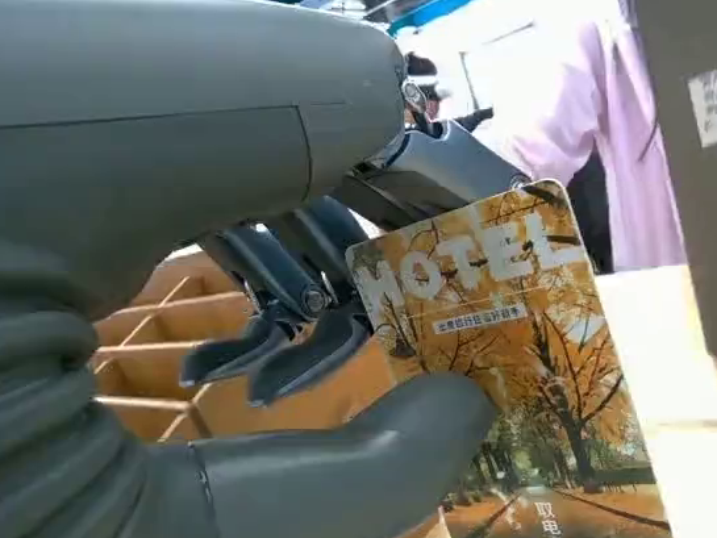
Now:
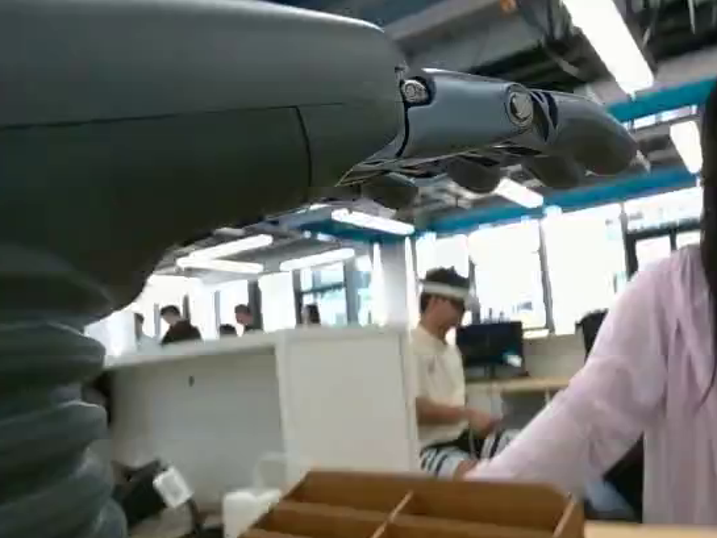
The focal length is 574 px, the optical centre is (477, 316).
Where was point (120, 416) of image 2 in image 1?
hidden
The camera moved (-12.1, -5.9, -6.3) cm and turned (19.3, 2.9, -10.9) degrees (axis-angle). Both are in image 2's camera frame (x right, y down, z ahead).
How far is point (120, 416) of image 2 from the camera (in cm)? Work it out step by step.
Same point in image 1: hidden, so can't triangulate
Depth ≈ 100.7 cm
